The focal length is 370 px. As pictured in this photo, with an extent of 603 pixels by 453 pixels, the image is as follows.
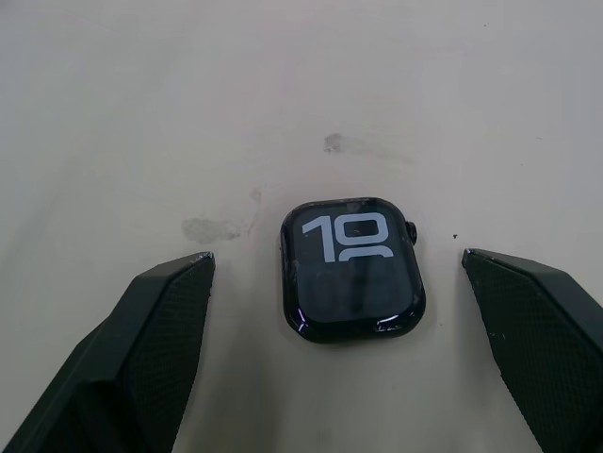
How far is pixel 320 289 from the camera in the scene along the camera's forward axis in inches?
3.44

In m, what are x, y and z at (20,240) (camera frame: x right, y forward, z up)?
(-0.084, 0.108, -0.004)

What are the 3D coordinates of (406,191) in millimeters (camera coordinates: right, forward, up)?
(32, 112, 10)

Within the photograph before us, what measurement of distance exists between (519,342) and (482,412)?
19 millimetres

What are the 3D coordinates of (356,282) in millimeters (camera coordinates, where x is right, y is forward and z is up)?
(13, 87, -14)

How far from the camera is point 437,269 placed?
9.9 cm

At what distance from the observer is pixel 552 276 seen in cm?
7.3

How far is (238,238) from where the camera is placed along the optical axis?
10.6 cm

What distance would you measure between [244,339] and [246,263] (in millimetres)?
21

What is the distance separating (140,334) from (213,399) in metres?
0.032

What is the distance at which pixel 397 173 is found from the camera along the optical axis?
0.116 meters

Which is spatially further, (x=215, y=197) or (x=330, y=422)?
(x=215, y=197)

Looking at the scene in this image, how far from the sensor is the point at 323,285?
0.088 meters

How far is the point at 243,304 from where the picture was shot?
9.6 cm

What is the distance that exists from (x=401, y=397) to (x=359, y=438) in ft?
0.043

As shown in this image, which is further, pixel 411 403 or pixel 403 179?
pixel 403 179

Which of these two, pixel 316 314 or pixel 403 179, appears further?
pixel 403 179

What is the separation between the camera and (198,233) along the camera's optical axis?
4.23 inches

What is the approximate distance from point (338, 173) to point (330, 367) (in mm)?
58

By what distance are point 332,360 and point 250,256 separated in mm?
36

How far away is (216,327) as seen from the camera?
0.093 m
